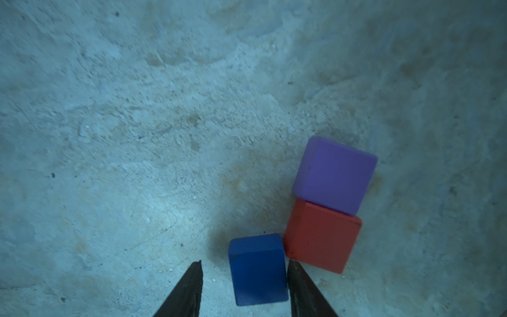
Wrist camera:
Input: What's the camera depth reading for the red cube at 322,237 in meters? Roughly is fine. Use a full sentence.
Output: The camera's distance to the red cube at 322,237 comes out to 0.09 m.
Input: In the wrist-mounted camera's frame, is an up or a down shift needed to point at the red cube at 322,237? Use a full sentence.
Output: In the camera picture, the vertical way to aim at the red cube at 322,237 is up.
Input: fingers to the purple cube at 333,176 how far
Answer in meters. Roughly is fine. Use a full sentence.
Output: Right now, the purple cube at 333,176 is 0.07 m from the gripper tips.
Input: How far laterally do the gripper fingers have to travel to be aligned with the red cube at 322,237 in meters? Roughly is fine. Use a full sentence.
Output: In the left-right direction, the red cube at 322,237 is displaced from the claw by 0.04 m right.
